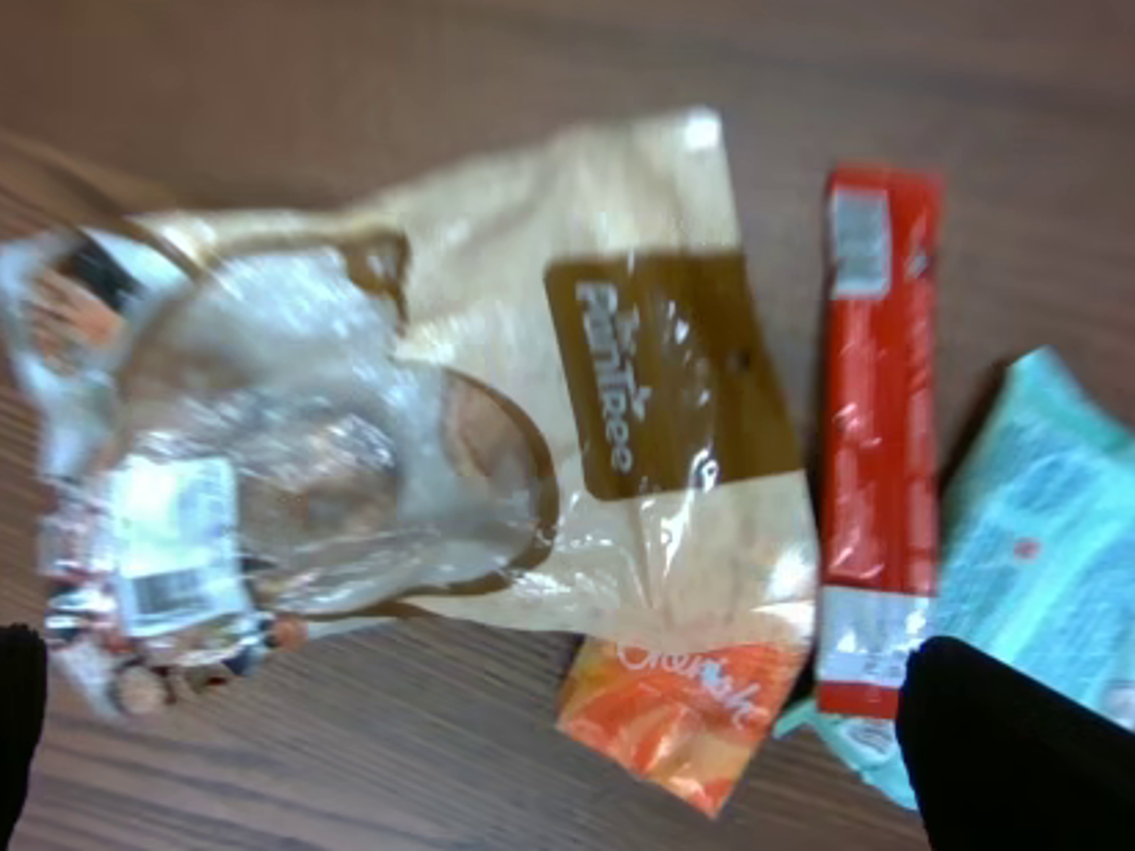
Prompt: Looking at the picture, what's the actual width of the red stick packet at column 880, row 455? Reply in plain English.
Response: The real width of the red stick packet at column 880, row 455 is roughly 2.8 cm.

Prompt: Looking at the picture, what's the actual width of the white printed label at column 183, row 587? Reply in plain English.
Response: The real width of the white printed label at column 183, row 587 is roughly 3.5 cm.

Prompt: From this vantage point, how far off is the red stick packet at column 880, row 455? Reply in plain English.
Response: From the lens, the red stick packet at column 880, row 455 is about 24.5 cm away.

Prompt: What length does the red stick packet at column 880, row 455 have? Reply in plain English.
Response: The maximum extent of the red stick packet at column 880, row 455 is roughly 15.5 cm.

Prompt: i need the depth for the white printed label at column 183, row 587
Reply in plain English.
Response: The range from the camera to the white printed label at column 183, row 587 is 25.6 cm.

